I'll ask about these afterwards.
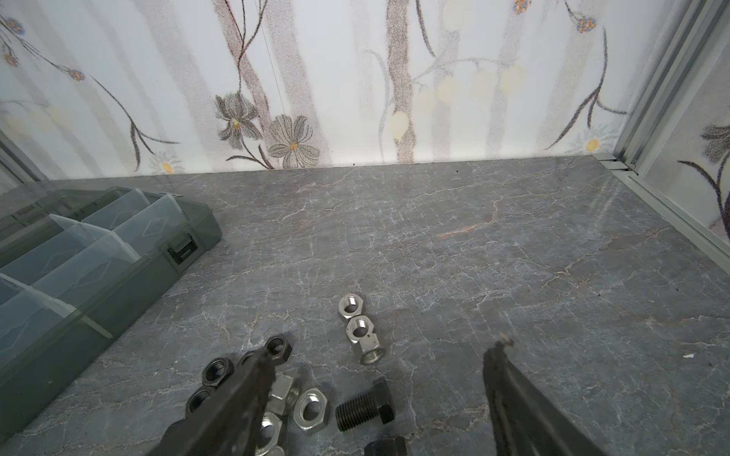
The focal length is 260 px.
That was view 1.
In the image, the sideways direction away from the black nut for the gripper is right.
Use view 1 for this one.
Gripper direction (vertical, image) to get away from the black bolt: up.
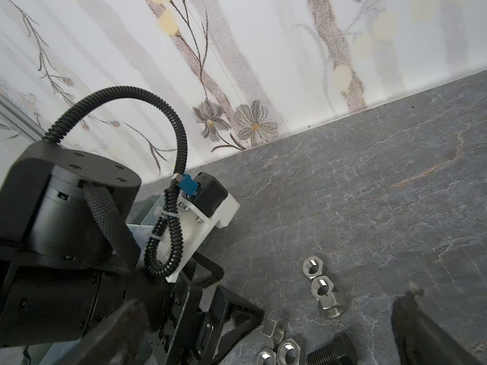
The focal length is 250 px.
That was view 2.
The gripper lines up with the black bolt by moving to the right.
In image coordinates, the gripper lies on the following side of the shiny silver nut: left.
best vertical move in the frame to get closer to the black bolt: down
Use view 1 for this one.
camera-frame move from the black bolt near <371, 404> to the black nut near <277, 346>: 8.7 centimetres left, 1.4 centimetres up and 5.5 centimetres forward
